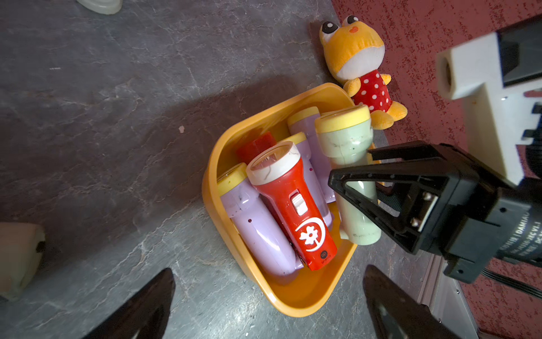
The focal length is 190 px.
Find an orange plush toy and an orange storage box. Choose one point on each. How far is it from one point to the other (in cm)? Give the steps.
Orange plush toy: pixel (353, 44), depth ≈ 31.8 cm
Orange storage box: pixel (309, 286), depth ≈ 18.3 cm
Difference in the image plane ≈ 31.7 cm
Depth difference = 31.8 − 18.3 = 13.5 cm
Total distance = √(difference in the image plane² + depth difference²) = √(31.7² + 13.5²) = 34.5 cm
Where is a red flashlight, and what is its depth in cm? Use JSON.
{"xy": [275, 168], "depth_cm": 14.7}
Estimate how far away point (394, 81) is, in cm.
47.1
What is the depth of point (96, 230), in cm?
14.3
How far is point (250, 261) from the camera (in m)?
0.136
